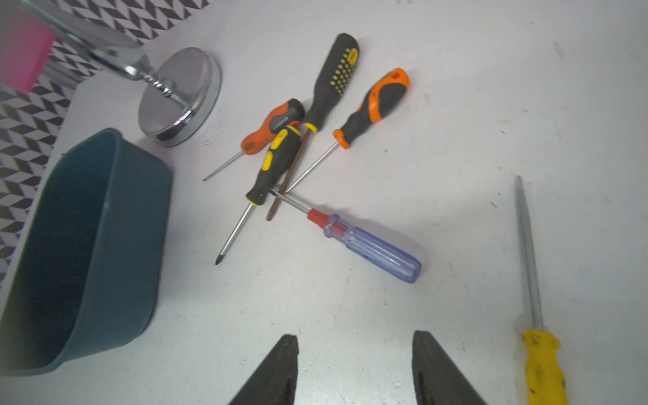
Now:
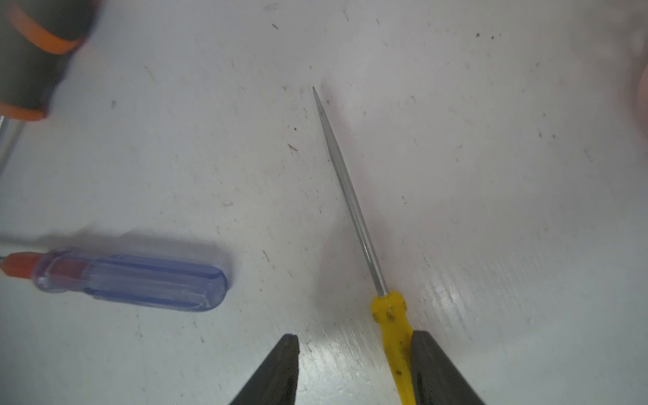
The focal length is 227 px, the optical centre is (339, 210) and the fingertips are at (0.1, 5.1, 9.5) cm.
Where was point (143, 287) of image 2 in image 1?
[375, 252]
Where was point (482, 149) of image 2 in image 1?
out of view
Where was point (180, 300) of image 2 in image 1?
[394, 268]
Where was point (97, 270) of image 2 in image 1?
[354, 232]
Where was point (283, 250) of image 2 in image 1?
[464, 268]
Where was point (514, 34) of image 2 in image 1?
out of view
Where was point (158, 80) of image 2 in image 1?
[416, 144]
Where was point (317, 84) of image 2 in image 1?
[523, 172]
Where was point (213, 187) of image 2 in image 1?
[428, 211]
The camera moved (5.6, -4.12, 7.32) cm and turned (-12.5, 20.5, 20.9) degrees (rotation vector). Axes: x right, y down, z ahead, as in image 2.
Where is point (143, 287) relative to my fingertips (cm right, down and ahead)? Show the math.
Match in image 1: (375, 252)
Lens distortion: small
Without the rotation = (375, 252) rotated by (12.5, -20.5, -20.9) degrees = (298, 202)
Shift in x = 298 - 143 = 155 px
Pixels from centre = 298 - 339 = -41 px
Depth = (focal length * move right - pixels from centre * move ahead) / shift = (227 * 5.6 - (-41) * 7.32) / 155 = (1271.2 - (-300.12)) / 155 = 1571.32 / 155 = 10.1 cm
Right of the camera ≈ -8.8 cm
Down from the camera ≈ 3.2 cm
Offset = (right, down, depth) - fingertips = (-8.8, 3.2, 10.1) - (0.1, 5.1, 9.5) = (-8.9, -1.9, 0.6) cm
Between the fingers? no
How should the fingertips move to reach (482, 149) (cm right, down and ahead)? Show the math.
Match in image 1: out of view, so can't triangulate
Estimated depth ≈ 10.1 cm
Right of the camera = (x - centre x) * depth / focal length = (482 - 339) * 10.1 / 227 = 6.4 cm
Down from the camera = (y - centre y) * depth / focal length = (149 - 210) * 10.1 / 227 = -2.7 cm
Offset = (right, down, depth) - fingertips = (6.4, -2.7, 10.1) - (0.1, 5.1, 9.5) = (6.3, -7.8, 0.6) cm
Between the fingers? no
